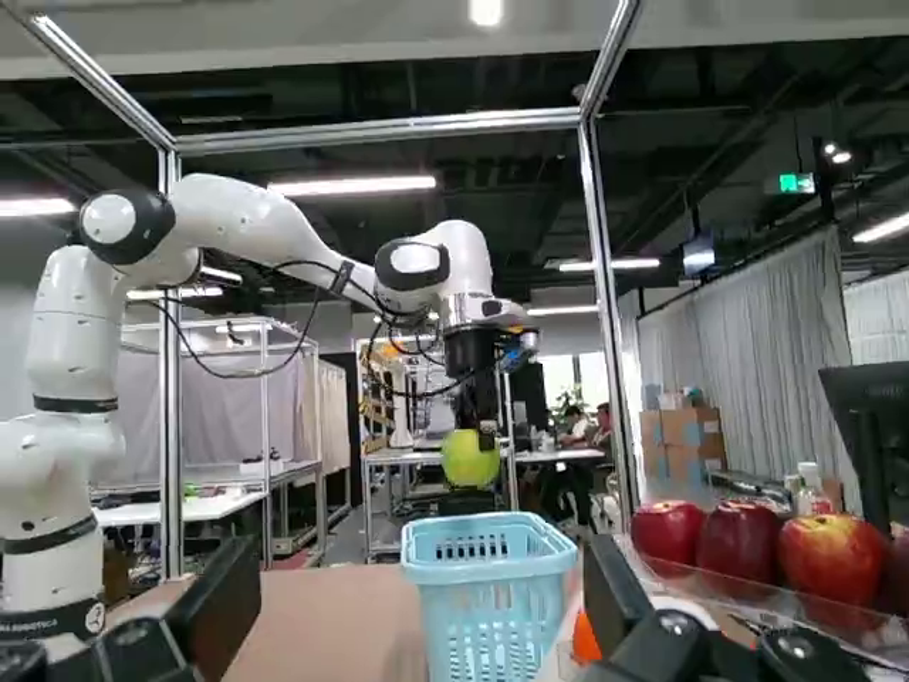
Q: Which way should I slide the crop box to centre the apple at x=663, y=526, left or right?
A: Right.
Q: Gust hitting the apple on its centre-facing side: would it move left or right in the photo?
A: Right.
